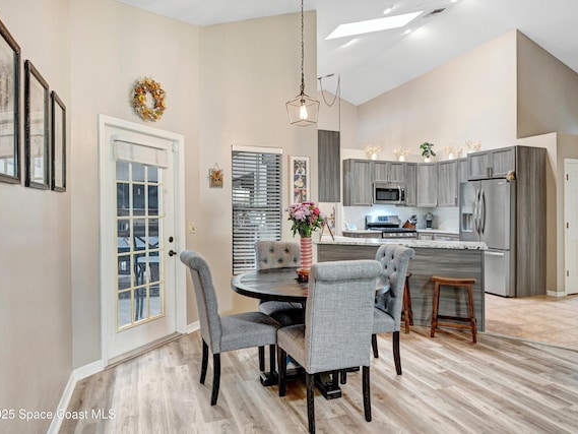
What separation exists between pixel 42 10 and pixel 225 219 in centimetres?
264

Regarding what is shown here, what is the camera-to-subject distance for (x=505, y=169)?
19.5ft

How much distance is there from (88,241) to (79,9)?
5.79 ft

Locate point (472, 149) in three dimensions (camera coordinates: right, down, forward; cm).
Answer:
(322, -117, 693)

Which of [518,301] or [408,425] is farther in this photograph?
[518,301]

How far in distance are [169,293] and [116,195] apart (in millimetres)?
1167

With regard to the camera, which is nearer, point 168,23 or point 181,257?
point 181,257

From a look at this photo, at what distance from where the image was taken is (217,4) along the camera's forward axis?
403 cm

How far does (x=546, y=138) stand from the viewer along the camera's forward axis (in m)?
6.00

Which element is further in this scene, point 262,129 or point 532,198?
point 532,198

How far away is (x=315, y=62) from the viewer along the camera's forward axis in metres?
5.10

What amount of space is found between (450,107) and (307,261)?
5.92 metres

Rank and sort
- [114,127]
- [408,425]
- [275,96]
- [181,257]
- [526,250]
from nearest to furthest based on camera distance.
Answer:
[408,425], [181,257], [114,127], [275,96], [526,250]

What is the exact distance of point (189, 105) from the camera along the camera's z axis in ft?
14.0

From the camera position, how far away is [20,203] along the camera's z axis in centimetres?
192

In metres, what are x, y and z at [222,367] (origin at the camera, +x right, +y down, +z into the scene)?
(-0.55, 1.25, 3.37)

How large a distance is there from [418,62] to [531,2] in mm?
2387

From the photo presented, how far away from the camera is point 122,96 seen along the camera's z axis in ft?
11.5

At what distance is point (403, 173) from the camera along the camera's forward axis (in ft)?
25.5

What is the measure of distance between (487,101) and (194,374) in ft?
21.1

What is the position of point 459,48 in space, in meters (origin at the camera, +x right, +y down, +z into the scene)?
(3.08, -3.04, 7.14)

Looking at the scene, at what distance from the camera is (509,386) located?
287cm

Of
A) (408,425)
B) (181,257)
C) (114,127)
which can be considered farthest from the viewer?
(114,127)
